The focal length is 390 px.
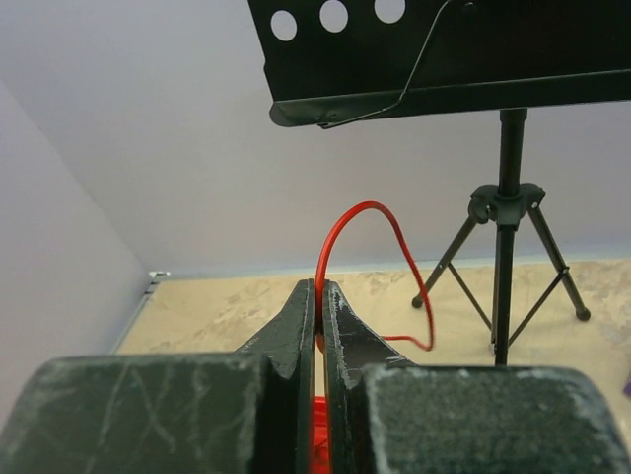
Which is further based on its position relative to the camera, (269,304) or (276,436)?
(269,304)

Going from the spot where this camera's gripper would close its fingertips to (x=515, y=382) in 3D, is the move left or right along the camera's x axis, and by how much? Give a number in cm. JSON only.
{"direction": "right", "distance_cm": 1.7}

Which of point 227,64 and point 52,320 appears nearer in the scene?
point 227,64

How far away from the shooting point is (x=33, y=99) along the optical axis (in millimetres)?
679

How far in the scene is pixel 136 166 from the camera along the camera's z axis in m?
0.745

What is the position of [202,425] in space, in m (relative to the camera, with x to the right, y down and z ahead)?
(-0.009, 0.014, 0.030)

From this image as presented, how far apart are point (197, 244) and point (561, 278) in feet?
2.278

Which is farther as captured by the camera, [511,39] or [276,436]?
[511,39]

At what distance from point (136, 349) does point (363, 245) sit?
500 mm

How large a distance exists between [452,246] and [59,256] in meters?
0.718

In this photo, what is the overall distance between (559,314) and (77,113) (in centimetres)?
88.2

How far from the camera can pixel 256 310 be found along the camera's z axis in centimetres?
76.9

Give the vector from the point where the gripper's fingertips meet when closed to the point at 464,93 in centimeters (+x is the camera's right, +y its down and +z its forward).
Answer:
(10.3, -12.6, 12.8)

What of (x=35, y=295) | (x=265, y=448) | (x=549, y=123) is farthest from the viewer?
(x=35, y=295)

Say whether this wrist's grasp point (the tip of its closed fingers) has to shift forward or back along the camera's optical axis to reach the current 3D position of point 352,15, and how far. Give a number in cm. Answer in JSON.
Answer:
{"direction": "forward", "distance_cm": 13.6}

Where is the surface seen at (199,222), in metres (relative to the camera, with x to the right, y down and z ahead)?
(-0.260, -0.043, 0.816)

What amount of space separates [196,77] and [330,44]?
1.237ft

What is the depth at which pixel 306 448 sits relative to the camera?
69mm

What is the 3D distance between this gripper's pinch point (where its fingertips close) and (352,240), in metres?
0.625

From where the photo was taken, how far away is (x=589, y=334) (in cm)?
56.8

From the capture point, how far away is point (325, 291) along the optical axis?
12.8cm

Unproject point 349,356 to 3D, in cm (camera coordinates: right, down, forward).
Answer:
(0.5, 2.2, 7.6)

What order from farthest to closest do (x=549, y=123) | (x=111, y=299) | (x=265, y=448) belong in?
1. (x=111, y=299)
2. (x=549, y=123)
3. (x=265, y=448)

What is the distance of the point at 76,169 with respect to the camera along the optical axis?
774 mm

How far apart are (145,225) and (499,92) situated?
78.1 cm

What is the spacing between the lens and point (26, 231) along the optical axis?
2.245ft

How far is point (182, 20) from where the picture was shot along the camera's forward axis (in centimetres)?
54.8
